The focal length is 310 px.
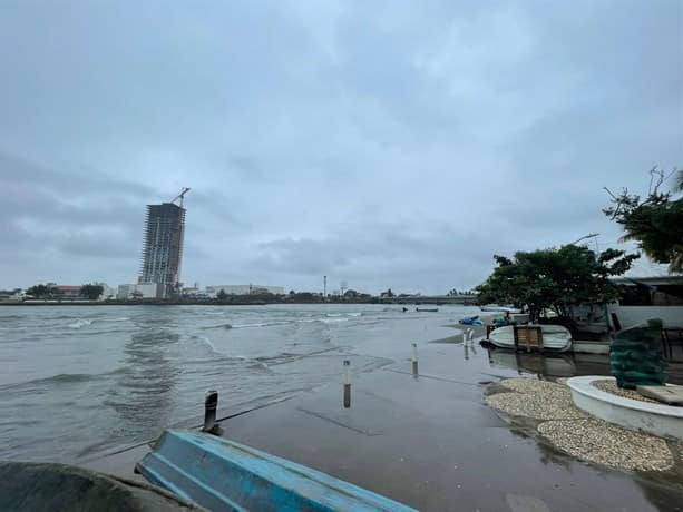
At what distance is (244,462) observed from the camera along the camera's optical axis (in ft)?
9.47

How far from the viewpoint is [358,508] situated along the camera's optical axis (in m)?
2.23

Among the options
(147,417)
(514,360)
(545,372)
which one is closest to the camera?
(147,417)

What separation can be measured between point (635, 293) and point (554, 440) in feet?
60.3

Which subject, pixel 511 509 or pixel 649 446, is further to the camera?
pixel 649 446

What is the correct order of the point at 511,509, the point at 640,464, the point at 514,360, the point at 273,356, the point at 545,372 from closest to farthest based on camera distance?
the point at 511,509
the point at 640,464
the point at 545,372
the point at 514,360
the point at 273,356

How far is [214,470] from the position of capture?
294cm

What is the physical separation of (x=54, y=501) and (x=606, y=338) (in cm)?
1872

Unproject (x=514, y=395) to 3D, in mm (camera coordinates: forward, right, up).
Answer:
(7016, 3946, -3219)

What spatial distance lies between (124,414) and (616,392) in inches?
405

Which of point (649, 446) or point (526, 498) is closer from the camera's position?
point (526, 498)

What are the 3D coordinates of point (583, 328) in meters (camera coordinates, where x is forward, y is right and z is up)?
(16.75, 13.19, -4.03)

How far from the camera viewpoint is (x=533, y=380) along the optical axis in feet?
27.6

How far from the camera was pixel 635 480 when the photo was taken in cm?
352

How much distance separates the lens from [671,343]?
41.5 feet

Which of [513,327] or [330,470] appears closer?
[330,470]

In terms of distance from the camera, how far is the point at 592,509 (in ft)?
9.97

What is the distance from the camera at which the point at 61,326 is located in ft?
104

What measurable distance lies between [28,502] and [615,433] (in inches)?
264

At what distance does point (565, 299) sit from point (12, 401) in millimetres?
19180

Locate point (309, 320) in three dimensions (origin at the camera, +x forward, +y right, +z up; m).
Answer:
(46.91, -4.95, -9.92)

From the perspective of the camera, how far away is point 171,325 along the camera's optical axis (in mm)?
34190

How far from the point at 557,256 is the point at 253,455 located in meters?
14.7
